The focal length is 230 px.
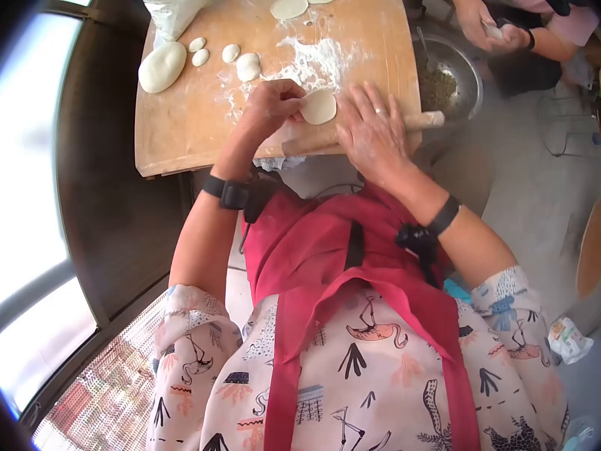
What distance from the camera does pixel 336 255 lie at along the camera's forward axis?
0.34 metres

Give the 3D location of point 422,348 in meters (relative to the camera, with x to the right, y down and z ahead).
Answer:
(0.107, 0.110, 0.162)

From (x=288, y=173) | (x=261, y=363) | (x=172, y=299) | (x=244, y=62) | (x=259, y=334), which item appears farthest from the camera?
(x=288, y=173)

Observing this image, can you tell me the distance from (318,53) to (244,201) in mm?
292

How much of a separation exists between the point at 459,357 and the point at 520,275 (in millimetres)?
155

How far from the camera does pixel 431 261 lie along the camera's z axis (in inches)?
12.60

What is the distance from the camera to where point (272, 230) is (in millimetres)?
462

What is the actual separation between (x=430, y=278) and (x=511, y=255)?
14.8 centimetres

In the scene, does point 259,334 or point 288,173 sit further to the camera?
point 288,173

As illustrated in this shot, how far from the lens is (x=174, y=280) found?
0.26 metres

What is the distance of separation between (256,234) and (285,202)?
0.331ft

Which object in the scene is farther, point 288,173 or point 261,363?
point 288,173

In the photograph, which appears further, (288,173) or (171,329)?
(288,173)

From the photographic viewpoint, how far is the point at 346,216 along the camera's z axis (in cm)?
44.6

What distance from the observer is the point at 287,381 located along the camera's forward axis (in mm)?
153

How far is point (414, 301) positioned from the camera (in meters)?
0.20

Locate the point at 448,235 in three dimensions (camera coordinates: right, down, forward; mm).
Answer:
(191, 13, 255)

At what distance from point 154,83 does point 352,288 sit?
0.53 m

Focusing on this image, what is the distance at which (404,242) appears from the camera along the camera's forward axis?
30.4cm

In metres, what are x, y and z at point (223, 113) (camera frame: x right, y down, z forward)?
(-0.146, -0.207, 0.377)

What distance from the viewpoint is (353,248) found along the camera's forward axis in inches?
13.68

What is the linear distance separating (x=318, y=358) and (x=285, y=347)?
31 millimetres

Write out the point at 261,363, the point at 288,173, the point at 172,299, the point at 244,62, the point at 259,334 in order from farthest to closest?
the point at 288,173, the point at 244,62, the point at 172,299, the point at 259,334, the point at 261,363
